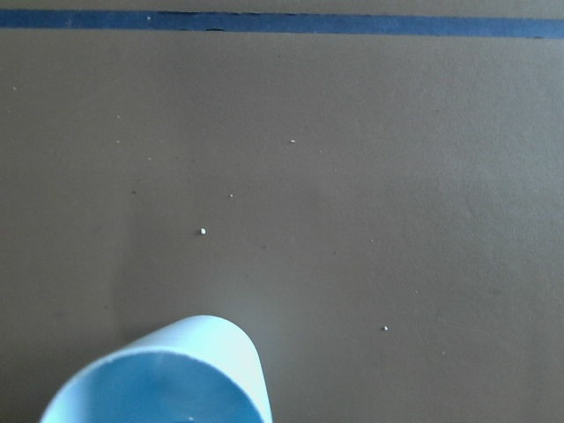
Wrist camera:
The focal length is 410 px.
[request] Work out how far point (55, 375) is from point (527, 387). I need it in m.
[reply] 0.245
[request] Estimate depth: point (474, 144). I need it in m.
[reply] 0.213
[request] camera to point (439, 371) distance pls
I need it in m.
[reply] 0.211
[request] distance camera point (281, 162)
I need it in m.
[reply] 0.212
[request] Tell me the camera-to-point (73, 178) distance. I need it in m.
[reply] 0.211
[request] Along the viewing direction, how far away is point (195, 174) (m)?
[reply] 0.212
